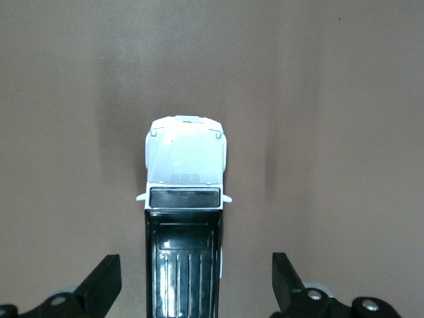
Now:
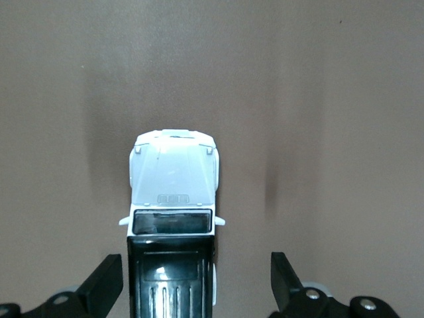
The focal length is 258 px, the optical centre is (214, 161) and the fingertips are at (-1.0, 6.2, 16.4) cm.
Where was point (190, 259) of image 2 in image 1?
[201, 230]
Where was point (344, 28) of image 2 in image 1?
[343, 25]
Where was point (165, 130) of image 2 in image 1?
[177, 116]
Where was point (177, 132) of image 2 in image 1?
[188, 118]
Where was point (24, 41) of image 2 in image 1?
[49, 33]
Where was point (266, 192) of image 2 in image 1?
[268, 176]
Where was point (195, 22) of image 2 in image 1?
[205, 18]
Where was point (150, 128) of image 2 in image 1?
[163, 115]
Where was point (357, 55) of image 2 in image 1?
[355, 50]
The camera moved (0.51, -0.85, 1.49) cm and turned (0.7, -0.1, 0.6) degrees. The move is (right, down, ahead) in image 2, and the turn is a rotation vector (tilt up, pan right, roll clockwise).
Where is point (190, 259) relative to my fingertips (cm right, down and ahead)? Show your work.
Same point in image 1: (201, 230)
Lens distortion: small
With the camera's turn undone = (201, 230) rotated by (-0.7, 0.1, -0.6) degrees = (202, 234)
Parallax in y = 234 - 259 = -25 px
Pixels from centre = 234 - 161 = 73 px
Depth = (focal length * move down - pixels from centre * move ahead) / parallax = (258 * (-0.85) - 73 * 1.49) / (-25) = (-219.3 - 108.77) / (-25) = -328.07 / (-25) = 13.1 cm
Right of the camera = (x - centre x) * depth / focal length = (190 - 214) * 13.1 / 258 = -1.2 cm
Down from the camera = (y - centre y) * depth / focal length = (259 - 161) * 13.1 / 258 = 5.0 cm
From the fingertips = (right, down, depth) - fingertips = (-1.2, 5.0, 13.1) - (-1.0, 6.2, 16.4) = (-0.2, -1.2, -3.3) cm
Between the fingers? maybe
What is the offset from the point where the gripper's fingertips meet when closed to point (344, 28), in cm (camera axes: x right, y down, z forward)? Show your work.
Same point in image 1: (343, 25)
Lens distortion: small
With the camera's turn undone = (343, 25) rotated by (-0.7, 0.1, -0.6) degrees = (341, 28)
Parallax in x = 341 - 344 = -3 px, too small to triangulate
Estimated depth ≈ 16.7 cm
Right of the camera ≈ 8.6 cm
Down from the camera ≈ -8.7 cm
From the fingertips = (right, down, depth) - fingertips = (8.6, -8.7, 16.7) - (-1.0, 6.2, 16.4) = (9.6, -14.9, 0.3) cm
Between the fingers? no
